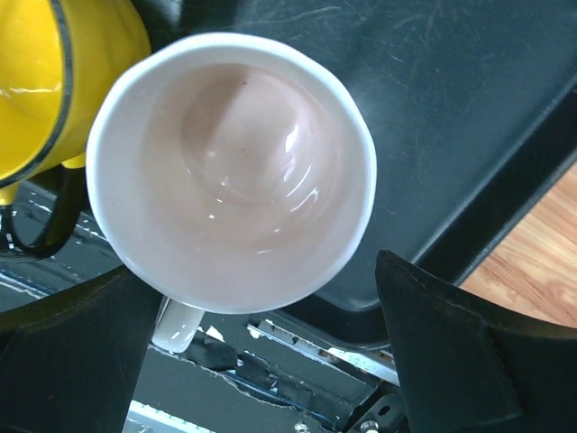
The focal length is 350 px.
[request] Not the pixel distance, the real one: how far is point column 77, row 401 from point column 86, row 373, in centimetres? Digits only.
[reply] 0.6
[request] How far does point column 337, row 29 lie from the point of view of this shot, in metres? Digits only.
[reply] 0.170
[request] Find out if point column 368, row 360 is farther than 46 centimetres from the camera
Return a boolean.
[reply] false
